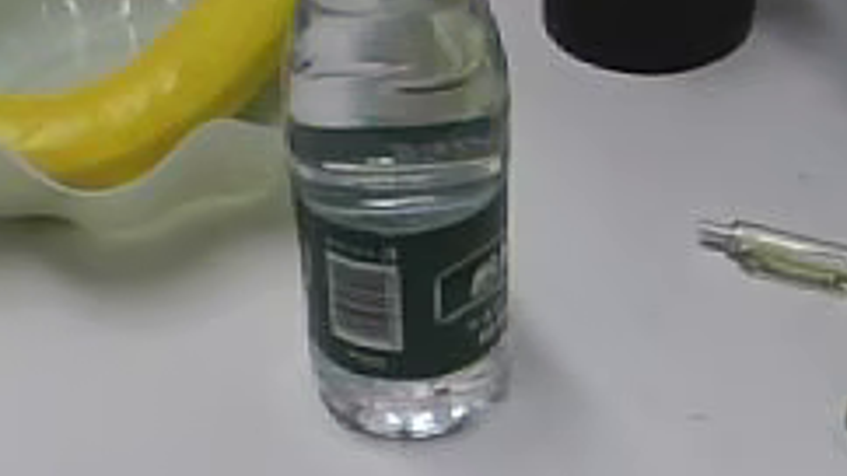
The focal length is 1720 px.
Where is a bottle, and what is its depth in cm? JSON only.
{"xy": [400, 96], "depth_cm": 41.5}
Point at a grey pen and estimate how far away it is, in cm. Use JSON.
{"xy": [771, 253], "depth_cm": 53.6}
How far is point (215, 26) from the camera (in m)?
0.566
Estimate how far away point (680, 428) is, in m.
0.493
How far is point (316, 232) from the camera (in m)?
0.451
